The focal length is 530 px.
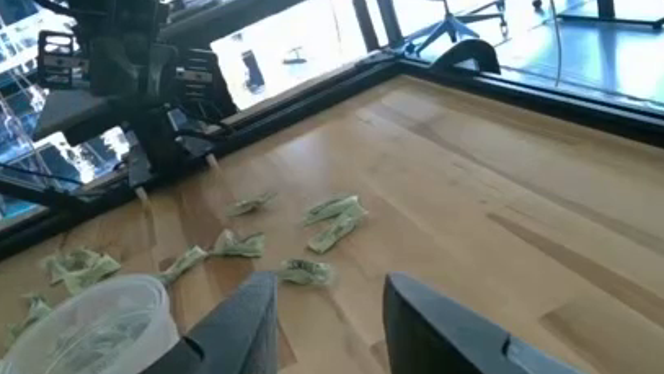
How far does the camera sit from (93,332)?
327mm

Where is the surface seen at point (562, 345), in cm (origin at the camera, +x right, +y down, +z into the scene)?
(12.5, 8.7, 29.8)

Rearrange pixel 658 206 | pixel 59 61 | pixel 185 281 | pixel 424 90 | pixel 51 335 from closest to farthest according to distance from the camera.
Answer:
1. pixel 51 335
2. pixel 658 206
3. pixel 185 281
4. pixel 59 61
5. pixel 424 90

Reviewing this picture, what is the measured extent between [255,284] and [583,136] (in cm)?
45.8

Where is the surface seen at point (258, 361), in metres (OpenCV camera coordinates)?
(-0.011, 0.026, 0.076)

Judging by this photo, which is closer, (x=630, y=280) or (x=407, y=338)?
(x=407, y=338)

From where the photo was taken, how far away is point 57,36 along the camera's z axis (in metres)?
0.510

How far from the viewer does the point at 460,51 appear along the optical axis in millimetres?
710

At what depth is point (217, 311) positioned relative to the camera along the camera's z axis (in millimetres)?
85

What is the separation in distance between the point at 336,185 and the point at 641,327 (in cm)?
31.9

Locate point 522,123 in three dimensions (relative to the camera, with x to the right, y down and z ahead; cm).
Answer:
(18.8, -6.3, 54.8)

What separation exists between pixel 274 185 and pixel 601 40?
2.666 m

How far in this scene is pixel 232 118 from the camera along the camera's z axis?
81.3 centimetres

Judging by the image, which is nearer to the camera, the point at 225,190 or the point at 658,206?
the point at 658,206

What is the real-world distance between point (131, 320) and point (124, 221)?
1.202ft

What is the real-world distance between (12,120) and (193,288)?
2742 mm

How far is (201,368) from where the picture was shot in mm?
65

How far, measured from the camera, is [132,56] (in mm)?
553

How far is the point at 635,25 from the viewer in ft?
9.074

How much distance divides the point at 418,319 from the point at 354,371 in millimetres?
258

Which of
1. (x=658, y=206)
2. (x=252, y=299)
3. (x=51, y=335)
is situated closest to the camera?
(x=252, y=299)

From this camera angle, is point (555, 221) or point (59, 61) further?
point (59, 61)

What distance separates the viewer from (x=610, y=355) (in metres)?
0.285
